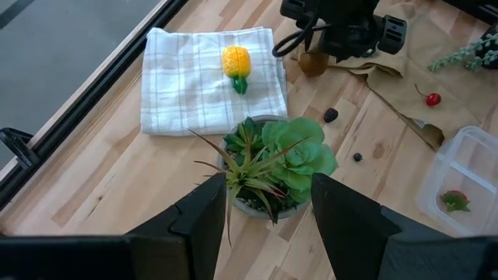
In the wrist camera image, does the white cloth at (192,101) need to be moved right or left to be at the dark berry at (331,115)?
right
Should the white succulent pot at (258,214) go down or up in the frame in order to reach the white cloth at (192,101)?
up
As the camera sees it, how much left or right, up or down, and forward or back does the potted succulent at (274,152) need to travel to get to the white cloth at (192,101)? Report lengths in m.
0.126 m to the left, 0.081 m up, 0.150 m forward
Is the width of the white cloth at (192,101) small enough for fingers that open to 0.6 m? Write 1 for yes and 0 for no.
1
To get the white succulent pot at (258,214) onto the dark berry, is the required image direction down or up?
up
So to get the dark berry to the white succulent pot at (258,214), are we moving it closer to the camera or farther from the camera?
closer
